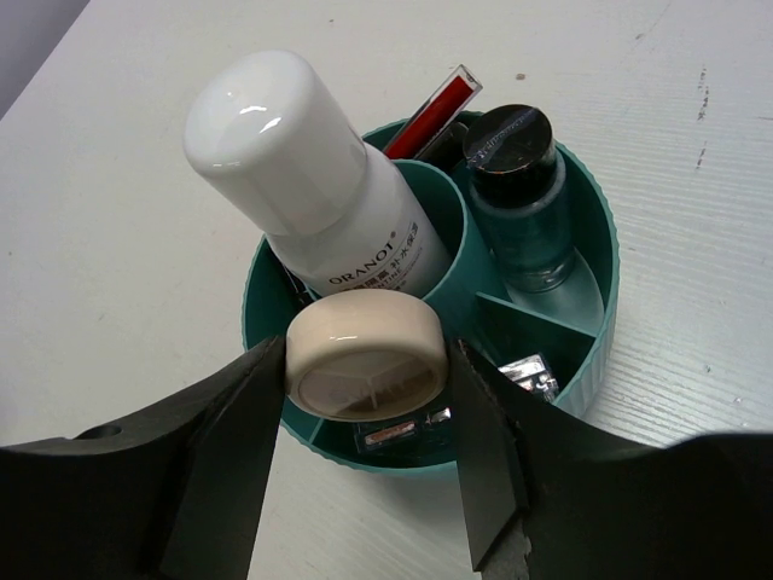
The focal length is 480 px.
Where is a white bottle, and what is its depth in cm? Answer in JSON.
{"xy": [308, 181], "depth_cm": 10.8}
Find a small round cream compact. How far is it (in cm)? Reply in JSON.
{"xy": [365, 352], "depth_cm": 12.8}
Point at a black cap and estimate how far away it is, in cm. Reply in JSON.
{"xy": [522, 201], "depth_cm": 15.8}
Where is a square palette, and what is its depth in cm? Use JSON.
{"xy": [411, 423], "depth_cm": 17.2}
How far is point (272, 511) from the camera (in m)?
0.264
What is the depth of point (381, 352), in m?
0.130
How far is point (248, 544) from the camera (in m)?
0.118
